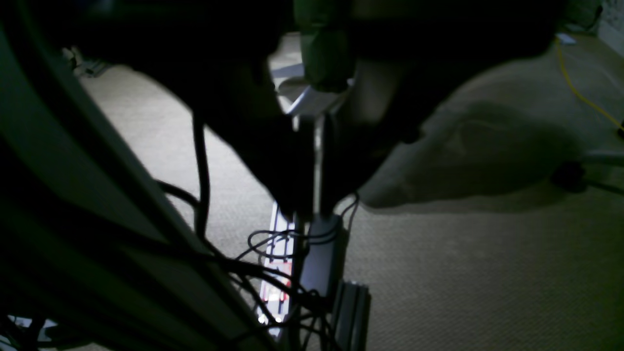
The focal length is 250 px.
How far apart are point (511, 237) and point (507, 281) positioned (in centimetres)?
11.8

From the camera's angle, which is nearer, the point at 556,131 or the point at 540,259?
the point at 540,259

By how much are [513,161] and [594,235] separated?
0.271 meters

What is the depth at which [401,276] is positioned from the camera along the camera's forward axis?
1.837 feet

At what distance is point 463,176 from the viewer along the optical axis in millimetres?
755

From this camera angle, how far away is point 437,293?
0.535m

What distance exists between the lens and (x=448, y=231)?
0.634 metres

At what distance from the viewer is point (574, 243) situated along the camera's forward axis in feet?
1.939

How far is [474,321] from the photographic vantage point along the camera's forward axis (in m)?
0.500

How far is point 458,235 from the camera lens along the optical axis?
0.625 metres

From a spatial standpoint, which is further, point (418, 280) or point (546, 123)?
point (546, 123)

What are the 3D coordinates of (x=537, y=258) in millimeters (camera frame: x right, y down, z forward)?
(502, 184, 578)

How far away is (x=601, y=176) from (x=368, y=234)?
0.703 metres

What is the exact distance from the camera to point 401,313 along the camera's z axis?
0.510m

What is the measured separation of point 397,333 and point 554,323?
0.302 meters

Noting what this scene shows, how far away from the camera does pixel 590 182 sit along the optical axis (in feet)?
2.321

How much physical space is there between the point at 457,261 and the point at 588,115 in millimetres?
841

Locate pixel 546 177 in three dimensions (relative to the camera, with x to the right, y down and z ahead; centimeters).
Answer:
(66.4, 0.6, 73.5)

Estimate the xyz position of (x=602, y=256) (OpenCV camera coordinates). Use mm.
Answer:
(658, 183, 559)

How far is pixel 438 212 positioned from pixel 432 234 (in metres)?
0.077
